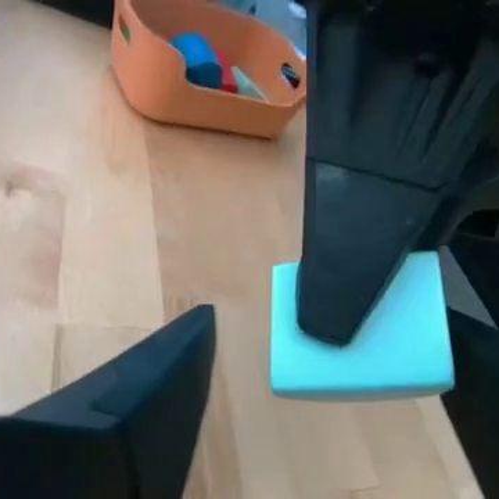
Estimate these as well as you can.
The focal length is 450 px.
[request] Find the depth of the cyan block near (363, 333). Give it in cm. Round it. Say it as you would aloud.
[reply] nine centimetres
